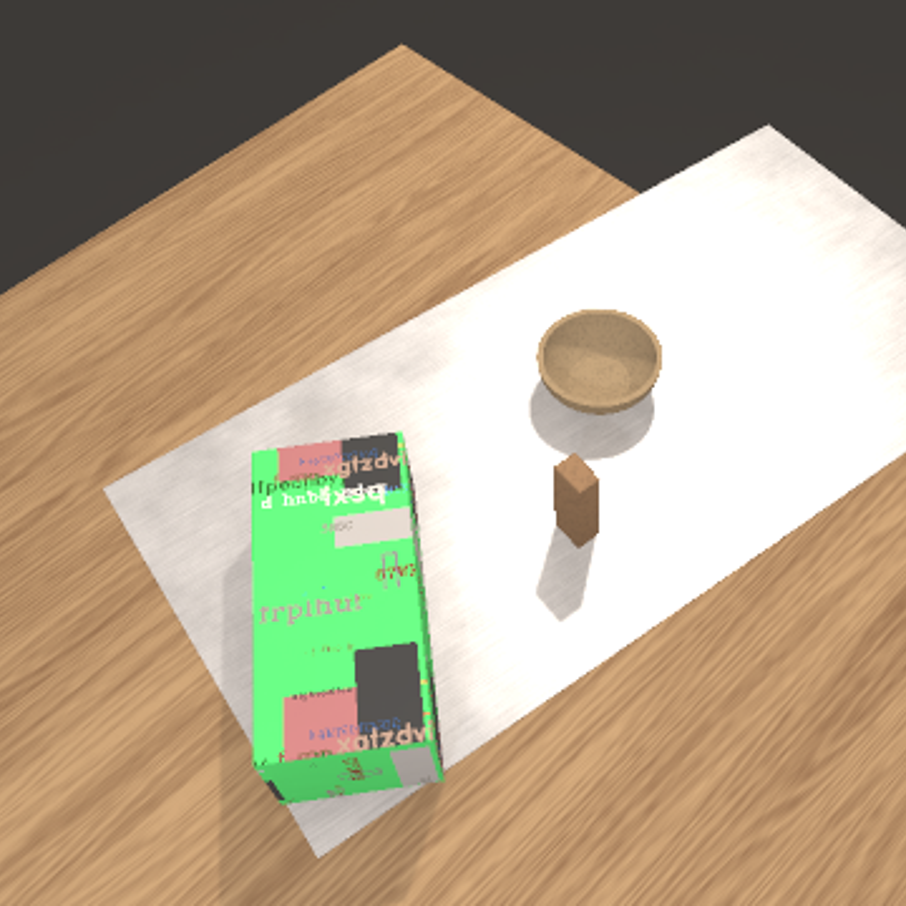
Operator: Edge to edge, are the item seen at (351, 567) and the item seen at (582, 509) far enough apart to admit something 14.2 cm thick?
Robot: no
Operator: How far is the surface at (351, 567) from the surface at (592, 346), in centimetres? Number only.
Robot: 29.2
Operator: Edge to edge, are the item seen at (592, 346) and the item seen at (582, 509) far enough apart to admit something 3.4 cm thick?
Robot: yes
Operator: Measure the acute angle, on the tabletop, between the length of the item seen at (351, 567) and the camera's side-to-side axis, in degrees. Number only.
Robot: 84
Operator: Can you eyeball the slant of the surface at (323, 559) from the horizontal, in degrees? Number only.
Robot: 0
